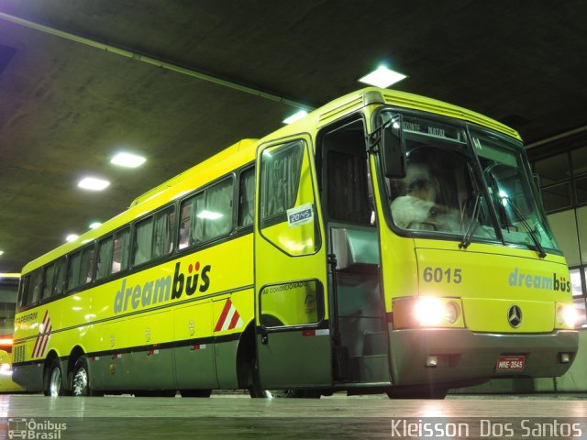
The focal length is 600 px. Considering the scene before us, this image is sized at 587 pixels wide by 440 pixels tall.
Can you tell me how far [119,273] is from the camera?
1024 centimetres

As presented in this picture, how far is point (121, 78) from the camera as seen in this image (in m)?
11.1

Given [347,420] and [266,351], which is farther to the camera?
[266,351]

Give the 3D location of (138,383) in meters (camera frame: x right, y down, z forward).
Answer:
(-2.36, 2.49, 9.16)

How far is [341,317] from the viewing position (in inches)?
241

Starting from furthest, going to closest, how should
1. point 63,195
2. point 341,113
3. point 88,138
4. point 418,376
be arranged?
point 63,195 → point 88,138 → point 341,113 → point 418,376

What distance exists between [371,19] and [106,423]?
792 cm

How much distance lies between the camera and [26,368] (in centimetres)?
1368

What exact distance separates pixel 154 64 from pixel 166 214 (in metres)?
3.03

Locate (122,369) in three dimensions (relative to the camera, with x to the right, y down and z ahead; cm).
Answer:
(-273, 239, 961)

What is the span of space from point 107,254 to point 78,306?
1441 mm

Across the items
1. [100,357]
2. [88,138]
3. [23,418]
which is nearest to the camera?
[23,418]

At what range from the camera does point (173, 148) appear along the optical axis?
15.0 m

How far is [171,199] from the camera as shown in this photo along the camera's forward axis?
9.14 m

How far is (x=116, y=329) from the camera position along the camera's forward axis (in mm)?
9938

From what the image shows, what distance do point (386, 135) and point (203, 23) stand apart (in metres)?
4.89

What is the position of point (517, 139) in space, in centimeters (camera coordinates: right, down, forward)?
(266, -95, 714)

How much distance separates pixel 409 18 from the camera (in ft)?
30.7

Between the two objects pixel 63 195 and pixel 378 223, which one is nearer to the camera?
pixel 378 223

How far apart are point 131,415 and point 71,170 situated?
13985 millimetres

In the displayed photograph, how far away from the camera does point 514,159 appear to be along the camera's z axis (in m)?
6.94

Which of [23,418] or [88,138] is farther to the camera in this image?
[88,138]

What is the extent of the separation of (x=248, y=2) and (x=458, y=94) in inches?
211
